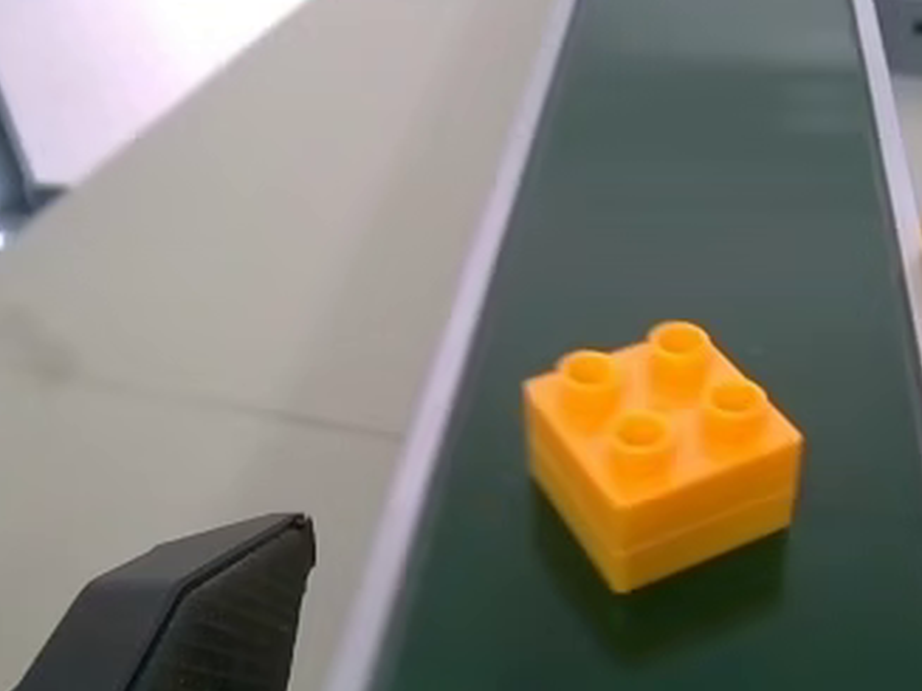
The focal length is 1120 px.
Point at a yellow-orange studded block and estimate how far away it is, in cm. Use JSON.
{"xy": [664, 455], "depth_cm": 14.2}
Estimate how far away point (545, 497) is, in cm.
17.1
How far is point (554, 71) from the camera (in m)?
0.30
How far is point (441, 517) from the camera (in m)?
0.17
